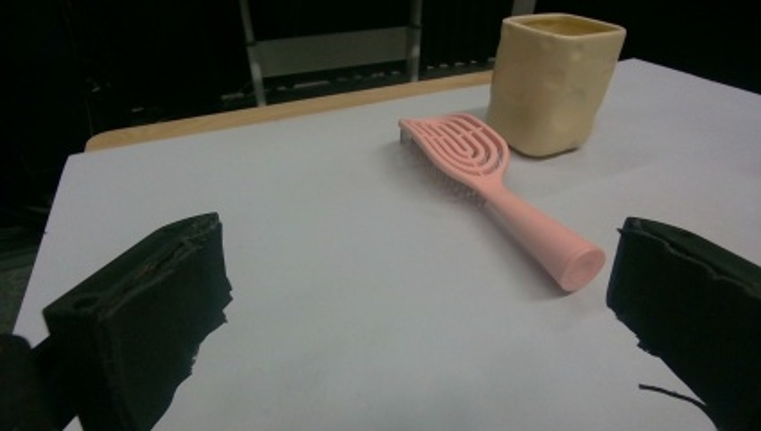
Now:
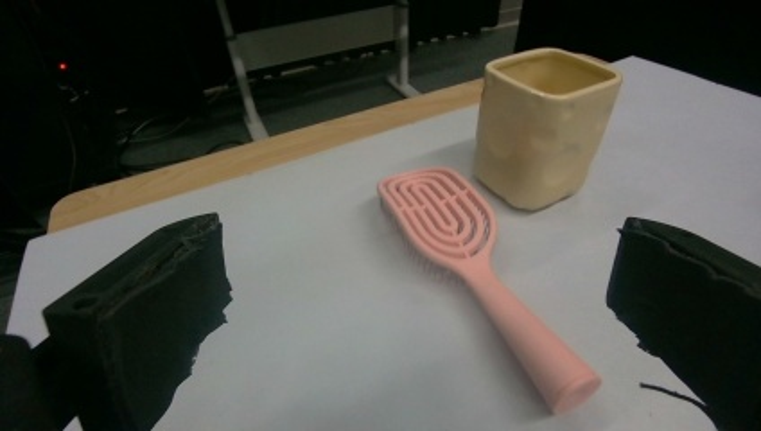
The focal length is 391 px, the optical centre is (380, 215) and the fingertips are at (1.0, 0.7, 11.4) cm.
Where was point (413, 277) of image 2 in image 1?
[430, 199]
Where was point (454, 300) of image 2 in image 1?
[468, 216]
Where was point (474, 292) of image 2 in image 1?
[488, 203]
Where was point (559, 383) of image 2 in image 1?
[564, 255]
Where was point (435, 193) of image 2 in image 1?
[452, 129]
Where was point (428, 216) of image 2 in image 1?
[447, 144]
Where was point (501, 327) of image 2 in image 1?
[512, 229]
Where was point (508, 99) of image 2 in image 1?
[524, 44]
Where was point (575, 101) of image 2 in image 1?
[583, 42]
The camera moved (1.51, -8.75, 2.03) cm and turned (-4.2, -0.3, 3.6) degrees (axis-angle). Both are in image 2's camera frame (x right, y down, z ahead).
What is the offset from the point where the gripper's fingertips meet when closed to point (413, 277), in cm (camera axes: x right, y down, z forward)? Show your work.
In image 1: (430, 199)
Lens distortion: small
Corrected for the turn = (430, 199) rotated by (4.2, 0.3, -3.6) degrees = (430, 167)
Parallax in y = 167 - 277 = -110 px
Pixels from centre = 167 - 215 = -48 px
Depth = (focal length * move down - pixels from centre * move ahead) / parallax = (391 * (-8.75) - (-48) * 2.03) / (-110) = (-3421.25 - (-97.44)) / (-110) = -3323.81 / (-110) = 30.2 cm
Right of the camera = (x - centre x) * depth / focal length = (413 - 380) * 30.2 / 391 = 2.5 cm
Down from the camera = (y - centre y) * depth / focal length = (277 - 215) * 30.2 / 391 = 4.8 cm
Offset = (right, down, depth) - fingertips = (2.5, 4.8, 30.2) - (1.0, 0.7, 11.4) = (1.5, 4.1, 18.8) cm
Between the fingers? no
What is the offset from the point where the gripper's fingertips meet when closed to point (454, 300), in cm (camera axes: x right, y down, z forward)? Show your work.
In image 1: (468, 216)
Lens distortion: small
Corrected for the turn = (468, 216) rotated by (4.2, 0.3, -3.6) degrees = (469, 182)
Parallax in y = 182 - 300 = -118 px
Pixels from centre = 182 - 215 = -33 px
Depth = (focal length * move down - pixels from centre * move ahead) / parallax = (391 * (-8.75) - (-33) * 2.03) / (-118) = (-3421.25 - (-66.99)) / (-118) = -3354.26 / (-118) = 28.4 cm
Right of the camera = (x - centre x) * depth / focal length = (454 - 380) * 28.4 / 391 = 5.4 cm
Down from the camera = (y - centre y) * depth / focal length = (300 - 215) * 28.4 / 391 = 6.2 cm
Offset = (right, down, depth) - fingertips = (5.4, 6.2, 28.4) - (1.0, 0.7, 11.4) = (4.4, 5.5, 17.0) cm
Between the fingers? no
